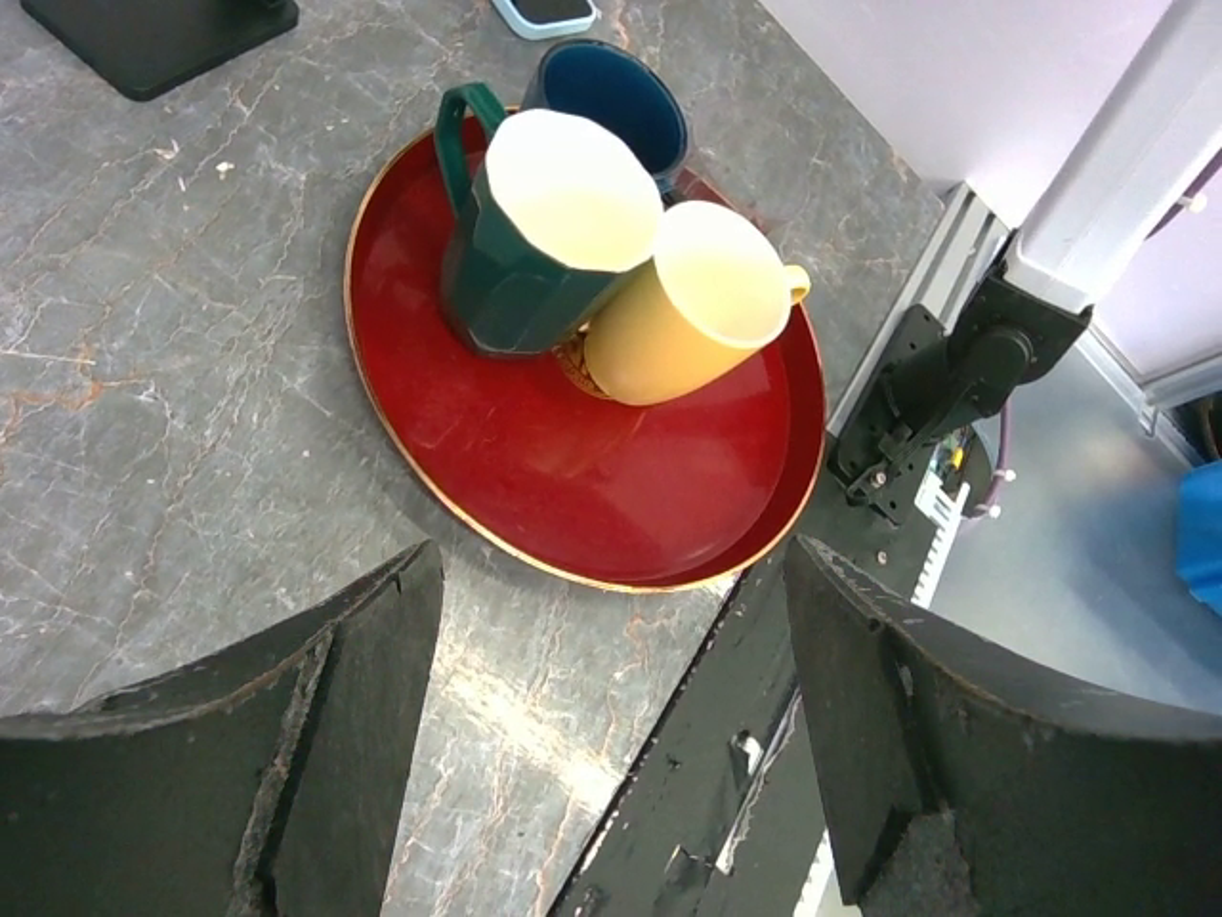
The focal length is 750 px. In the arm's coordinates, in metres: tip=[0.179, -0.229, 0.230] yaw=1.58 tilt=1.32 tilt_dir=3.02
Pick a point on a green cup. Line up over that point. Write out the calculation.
Green cup: pixel (558, 214)
Going straight down, the gripper lands at: (399, 683)
Error right in the image ≈ 0.023 m
Error up in the image ≈ 0.177 m
Image right, in the arm's axes = (cos(yaw), sin(yaw)) = (cos(1.58), sin(1.58)) = (-0.009, 1.000)
Image up, in the arm's axes = (-sin(yaw), cos(yaw)) = (-1.000, -0.009)
Move = error right × image right + error up × image up = 0.023 × (-0.009, 1.000) + 0.177 × (-1.000, -0.009) = (-0.177, 0.021) m
Target = tip + move = (0.179, -0.229) + (-0.177, 0.021) = (0.002, -0.208) m
Length of the move = √((-0.177)² + 0.021²) = 0.178 m
Lined up already (within 0.02 m)? 0.178 ≥ 0.02, so no
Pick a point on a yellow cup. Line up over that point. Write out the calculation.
Yellow cup: pixel (715, 295)
Going straight down, the gripper lands at: (399, 683)
Error right in the image ≈ 0.110 m
Error up in the image ≈ 0.173 m
Image right, in the arm's axes = (cos(yaw), sin(yaw)) = (cos(1.58), sin(1.58)) = (-0.009, 1.000)
Image up, in the arm's axes = (-sin(yaw), cos(yaw)) = (-1.000, -0.009)
Move = error right × image right + error up × image up = 0.110 × (-0.009, 1.000) + 0.173 × (-1.000, -0.009) = (-0.174, 0.108) m
Target = tip + move = (0.179, -0.229) + (-0.174, 0.108) = (0.005, -0.121) m
Length of the move = √((-0.174)² + 0.108²) = 0.205 m
Lined up already (within 0.02 m)? 0.205 ≥ 0.02, so no
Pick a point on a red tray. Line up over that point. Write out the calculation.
Red tray: pixel (608, 495)
Going straight down, the gripper lands at: (399, 683)
Error right in the image ≈ 0.101 m
Error up in the image ≈ 0.105 m
Image right, in the arm's axes = (cos(yaw), sin(yaw)) = (cos(1.58), sin(1.58)) = (-0.009, 1.000)
Image up, in the arm's axes = (-sin(yaw), cos(yaw)) = (-1.000, -0.009)
Move = error right × image right + error up × image up = 0.101 × (-0.009, 1.000) + 0.105 × (-1.000, -0.009) = (-0.106, 0.100) m
Target = tip + move = (0.179, -0.229) + (-0.106, 0.100) = (0.073, -0.129) m
Length of the move = √((-0.106)² + 0.100²) = 0.146 m
Lined up already (within 0.02 m)? 0.146 ≥ 0.02, so no
